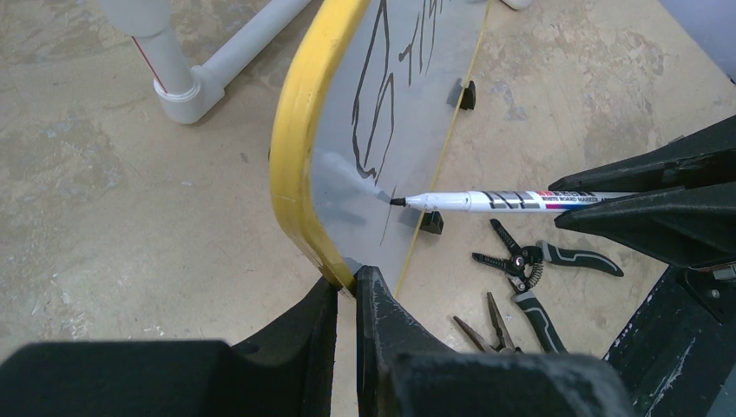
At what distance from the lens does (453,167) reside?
0.388 m

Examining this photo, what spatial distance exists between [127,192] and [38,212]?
0.203ft

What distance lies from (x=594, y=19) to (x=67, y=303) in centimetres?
66.7

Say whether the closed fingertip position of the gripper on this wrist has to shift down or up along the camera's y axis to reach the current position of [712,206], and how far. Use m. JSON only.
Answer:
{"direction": "up", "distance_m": 0.026}

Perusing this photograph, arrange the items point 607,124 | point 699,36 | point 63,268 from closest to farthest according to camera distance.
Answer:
point 63,268 < point 607,124 < point 699,36

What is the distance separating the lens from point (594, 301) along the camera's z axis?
0.385 m

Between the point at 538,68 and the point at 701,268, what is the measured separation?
1.118ft

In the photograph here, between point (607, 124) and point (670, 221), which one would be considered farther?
point (607, 124)

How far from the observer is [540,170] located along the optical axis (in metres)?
0.414

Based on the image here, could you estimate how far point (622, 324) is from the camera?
0.386 metres

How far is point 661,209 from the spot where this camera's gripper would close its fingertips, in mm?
131

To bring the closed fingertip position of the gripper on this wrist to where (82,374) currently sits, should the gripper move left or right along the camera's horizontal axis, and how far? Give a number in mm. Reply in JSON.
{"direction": "left", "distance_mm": 17}

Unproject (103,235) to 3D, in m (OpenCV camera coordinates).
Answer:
(-0.215, 0.019, 0.293)

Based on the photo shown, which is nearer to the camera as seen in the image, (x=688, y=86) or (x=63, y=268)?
(x=63, y=268)

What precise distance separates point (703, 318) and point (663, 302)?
0.161 ft

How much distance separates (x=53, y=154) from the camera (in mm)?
300

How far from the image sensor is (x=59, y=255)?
28.2 centimetres

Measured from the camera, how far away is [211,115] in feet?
1.115

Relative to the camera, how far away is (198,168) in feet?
1.065

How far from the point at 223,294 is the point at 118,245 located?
0.091m

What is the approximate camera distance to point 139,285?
0.952 ft

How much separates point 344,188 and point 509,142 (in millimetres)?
351

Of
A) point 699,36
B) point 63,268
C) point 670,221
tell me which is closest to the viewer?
point 670,221

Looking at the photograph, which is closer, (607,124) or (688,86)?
(607,124)

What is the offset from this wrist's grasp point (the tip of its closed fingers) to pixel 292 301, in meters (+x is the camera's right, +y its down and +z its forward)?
(-0.061, 0.052, 0.167)

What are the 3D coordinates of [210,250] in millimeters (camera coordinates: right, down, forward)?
(-136, 32, 310)

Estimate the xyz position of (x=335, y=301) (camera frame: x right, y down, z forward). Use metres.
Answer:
(-0.011, 0.025, 0.103)
